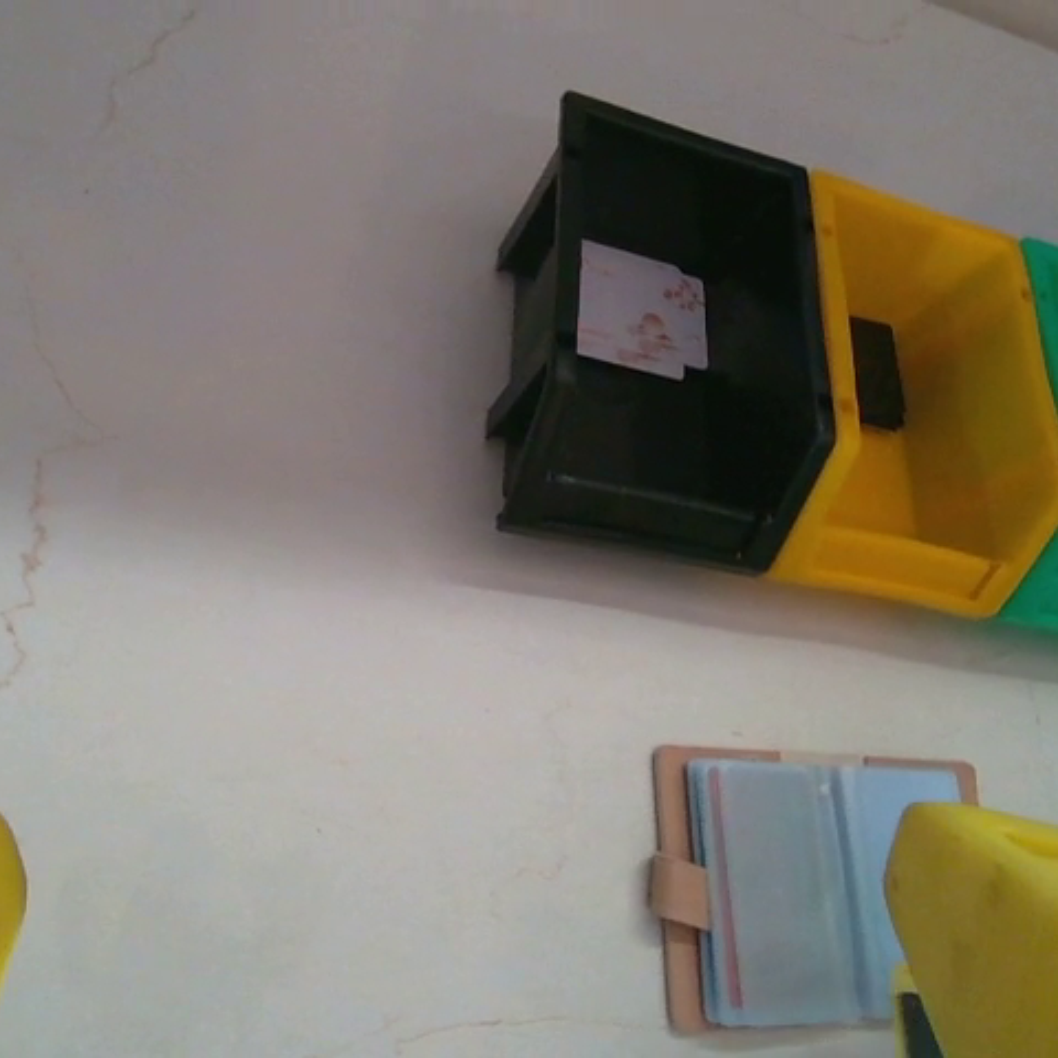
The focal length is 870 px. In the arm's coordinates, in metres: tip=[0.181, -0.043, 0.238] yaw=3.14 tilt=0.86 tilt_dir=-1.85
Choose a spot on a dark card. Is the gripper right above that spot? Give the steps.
Dark card: at (871, 375)
Going straight down, the gripper lands at: (251, 862)
Error right in the image ≈ 0.301 m
Error up in the image ≈ 0.232 m
Image right, in the arm's axes = (cos(yaw), sin(yaw)) = (cos(3.14), sin(3.14)) = (-1.000, 0.002)
Image up, in the arm's axes = (-sin(yaw), cos(yaw)) = (-0.002, -1.000)
Move = error right × image right + error up × image up = 0.301 × (-1.000, 0.002) + 0.232 × (-0.002, -1.000) = (-0.301, -0.231) m
Target = tip + move = (0.181, -0.043) + (-0.301, -0.231) = (-0.120, -0.274) m
Distance to move = √((-0.301)² + (-0.231)²) = 0.379 m
Lined up (within 0.02 m)? 0.379 ≥ 0.02, so no
